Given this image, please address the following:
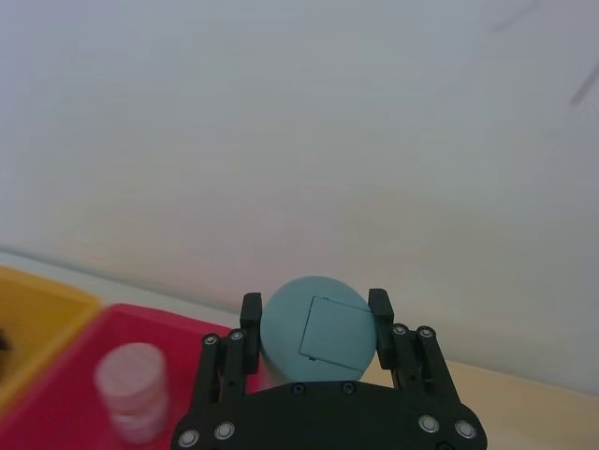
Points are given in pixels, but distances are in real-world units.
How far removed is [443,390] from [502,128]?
251 millimetres

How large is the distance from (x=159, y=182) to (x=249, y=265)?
137mm

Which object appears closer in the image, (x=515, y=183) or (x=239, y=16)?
(x=239, y=16)

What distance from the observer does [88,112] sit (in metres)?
0.369

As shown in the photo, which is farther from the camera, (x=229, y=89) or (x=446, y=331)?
(x=446, y=331)

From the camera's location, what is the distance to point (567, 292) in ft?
1.197

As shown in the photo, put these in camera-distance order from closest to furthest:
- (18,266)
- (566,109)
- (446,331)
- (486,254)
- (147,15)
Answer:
(566,109)
(147,15)
(486,254)
(446,331)
(18,266)

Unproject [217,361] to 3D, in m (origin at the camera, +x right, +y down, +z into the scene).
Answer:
(-0.031, 0.051, 0.138)

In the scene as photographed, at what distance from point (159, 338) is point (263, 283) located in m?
0.133

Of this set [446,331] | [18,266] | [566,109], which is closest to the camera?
[566,109]

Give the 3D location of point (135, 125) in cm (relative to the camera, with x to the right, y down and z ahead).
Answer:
(-16.6, -10.0, 36.6)

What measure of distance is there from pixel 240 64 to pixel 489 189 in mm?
246

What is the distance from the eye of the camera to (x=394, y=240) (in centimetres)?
37.7

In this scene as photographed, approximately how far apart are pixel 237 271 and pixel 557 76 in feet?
1.179

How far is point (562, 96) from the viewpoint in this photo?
276 millimetres

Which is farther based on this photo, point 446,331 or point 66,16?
point 446,331

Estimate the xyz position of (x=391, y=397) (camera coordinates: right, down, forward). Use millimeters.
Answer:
(26, 50, 105)

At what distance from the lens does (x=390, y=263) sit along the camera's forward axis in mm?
392

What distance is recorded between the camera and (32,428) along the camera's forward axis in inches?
11.39

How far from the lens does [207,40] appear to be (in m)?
0.306

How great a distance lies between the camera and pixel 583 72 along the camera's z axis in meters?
0.264

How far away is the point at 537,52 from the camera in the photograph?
0.263 m

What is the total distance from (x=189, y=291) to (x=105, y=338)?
13.3 cm
